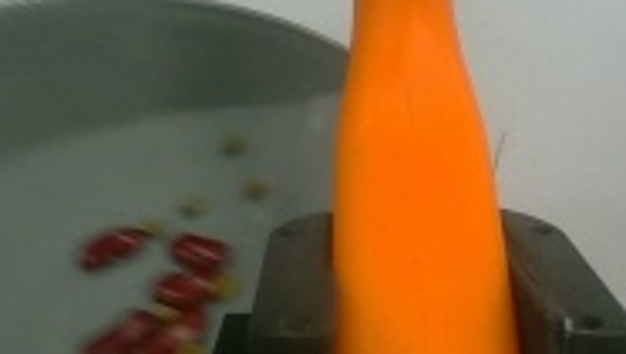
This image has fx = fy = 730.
> For this image, determine the depth of the spot at pixel (183, 102). In inches, please. Reply in plain English.
8.1 inches or so.
> If you measured straight from the spot at pixel (183, 102) to the spot at pixel (129, 109) with a ruler, what would you get? In inches, please. Reply in plain English.
Around 0.6 inches.
> What's the distance to the spot at pixel (79, 301) from the camera position? In inches, please. Reply in plain English.
Roughly 6.9 inches.
